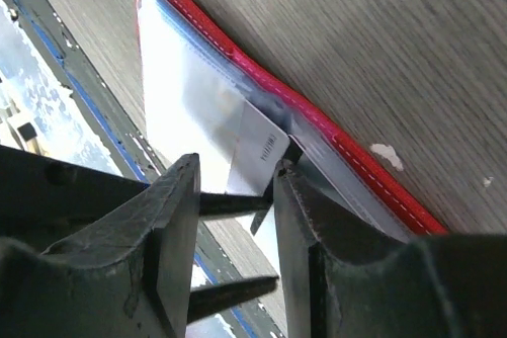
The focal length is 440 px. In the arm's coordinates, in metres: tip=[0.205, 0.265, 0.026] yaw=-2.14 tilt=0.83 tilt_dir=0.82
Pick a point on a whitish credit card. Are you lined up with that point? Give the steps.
Whitish credit card: pixel (258, 151)
Going straight down, the gripper lands at: (258, 149)
Error right in the picture ≈ 0.000 m
Error up in the picture ≈ -0.001 m
Picture right, in the arm's axes = (cos(yaw), sin(yaw)) = (cos(-2.14), sin(-2.14)) = (-0.539, -0.842)
Picture up, in the arm's axes = (-sin(yaw), cos(yaw)) = (0.842, -0.539)
Move = error right × picture right + error up × picture up = 0.000 × (-0.539, -0.842) + (-0.001) × (0.842, -0.539) = (-0.001, 0.001) m
Target = tip + move = (0.205, 0.265) + (-0.001, 0.001) = (0.204, 0.266) m
Length of the move = √((-0.001)² + 0.001²) = 0.001 m
Lined up (within 0.02 m)? 0.001 < 0.02, so yes
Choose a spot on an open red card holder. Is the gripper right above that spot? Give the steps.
Open red card holder: pixel (327, 133)
Going straight down, the gripper lands at: (258, 149)
Error right in the picture ≈ 0.022 m
Error up in the picture ≈ 0.020 m
Picture right, in the arm's axes = (cos(yaw), sin(yaw)) = (cos(-2.14), sin(-2.14)) = (-0.539, -0.842)
Picture up, in the arm's axes = (-sin(yaw), cos(yaw)) = (0.842, -0.539)
Move = error right × picture right + error up × picture up = 0.022 × (-0.539, -0.842) + 0.020 × (0.842, -0.539) = (0.005, -0.029) m
Target = tip + move = (0.205, 0.265) + (0.005, -0.029) = (0.210, 0.236) m
Length of the move = √(0.005² + (-0.029)²) = 0.029 m
Lined up (within 0.02 m)? 0.029 ≥ 0.02, so no
